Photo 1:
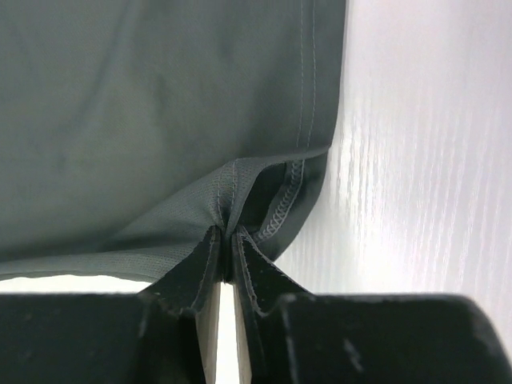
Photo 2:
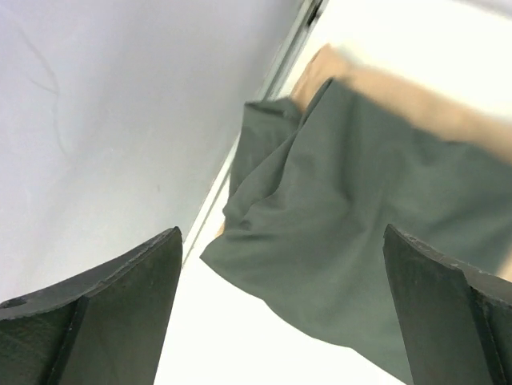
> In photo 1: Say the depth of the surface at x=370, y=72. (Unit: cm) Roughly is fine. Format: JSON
{"value_cm": 17}
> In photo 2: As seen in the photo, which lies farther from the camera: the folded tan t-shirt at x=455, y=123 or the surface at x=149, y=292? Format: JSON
{"value": "folded tan t-shirt at x=455, y=123"}
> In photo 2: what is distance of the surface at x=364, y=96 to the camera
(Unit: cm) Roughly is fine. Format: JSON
{"value_cm": 30}
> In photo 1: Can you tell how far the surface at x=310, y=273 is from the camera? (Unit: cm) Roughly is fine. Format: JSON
{"value_cm": 20}
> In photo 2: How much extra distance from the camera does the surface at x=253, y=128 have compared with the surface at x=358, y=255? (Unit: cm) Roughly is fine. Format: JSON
{"value_cm": 6}
